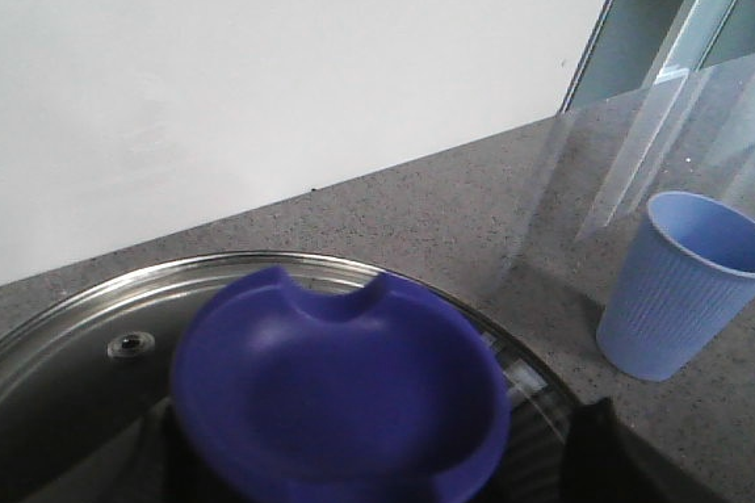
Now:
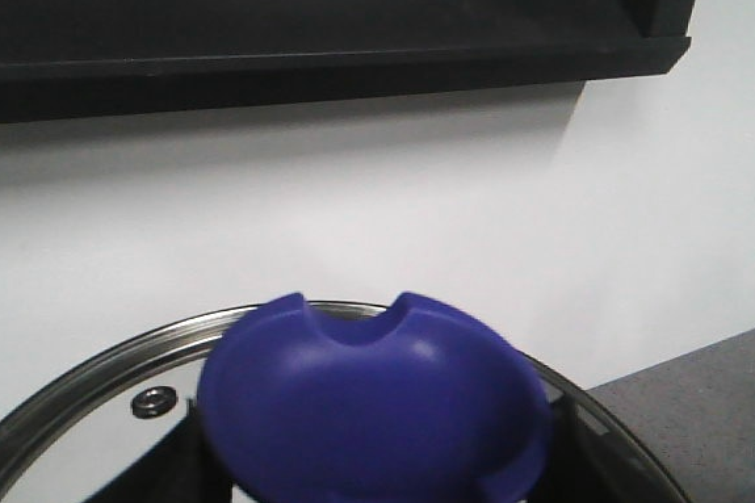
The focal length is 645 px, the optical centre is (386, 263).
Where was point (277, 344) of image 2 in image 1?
moved
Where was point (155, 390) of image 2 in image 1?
moved
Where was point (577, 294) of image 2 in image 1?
[332, 58]
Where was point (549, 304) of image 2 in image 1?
[296, 65]
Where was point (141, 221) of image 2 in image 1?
out of view
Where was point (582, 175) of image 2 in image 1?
out of view
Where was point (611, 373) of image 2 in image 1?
[369, 164]
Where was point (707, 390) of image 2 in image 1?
[464, 185]
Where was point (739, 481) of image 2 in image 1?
[485, 273]
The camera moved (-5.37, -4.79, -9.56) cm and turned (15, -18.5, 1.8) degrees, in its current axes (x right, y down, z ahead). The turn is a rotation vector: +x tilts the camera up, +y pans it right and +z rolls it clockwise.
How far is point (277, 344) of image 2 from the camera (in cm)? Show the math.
Match in image 1: it moved, so can't triangulate
Depth ~ 11.9 cm
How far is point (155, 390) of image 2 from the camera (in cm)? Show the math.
Match in image 1: it moved, so can't triangulate
Depth ~ 16.5 cm
